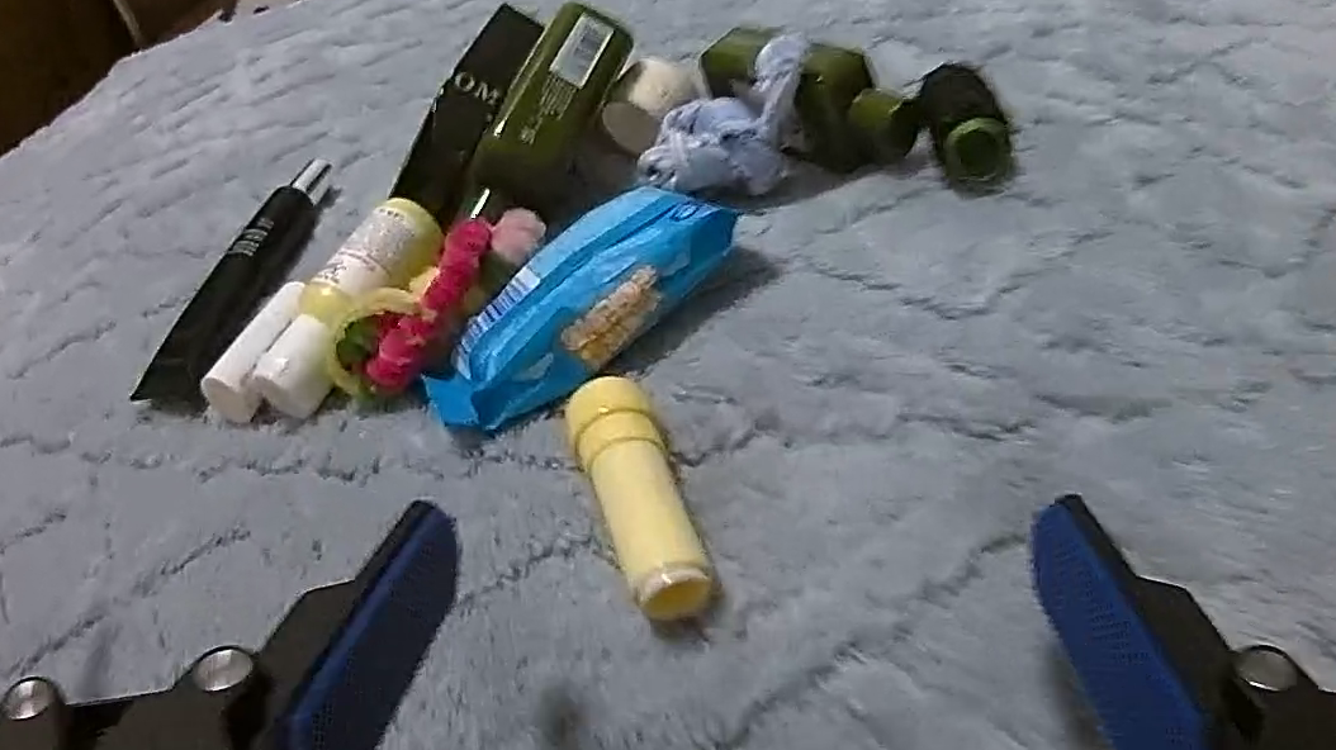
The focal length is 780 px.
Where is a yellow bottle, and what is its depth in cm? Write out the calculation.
Position in the image: (647, 516)
Endpoints: (600, 517), (680, 487)
Size in the image = sqrt((680 - 600)^2 + (517 - 487)^2) = 85 px
Real size ≈ 1.7 cm
Depth = focal length * real size / size in the image = 780 * 1.7 / 85 = 15.6 cm
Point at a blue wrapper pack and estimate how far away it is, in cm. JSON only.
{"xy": [590, 313], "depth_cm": 19.1}
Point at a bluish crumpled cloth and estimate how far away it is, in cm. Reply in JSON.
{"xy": [729, 136], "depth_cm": 24.5}
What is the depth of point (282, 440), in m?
0.202
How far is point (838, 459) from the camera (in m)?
0.167
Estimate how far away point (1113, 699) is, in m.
0.078
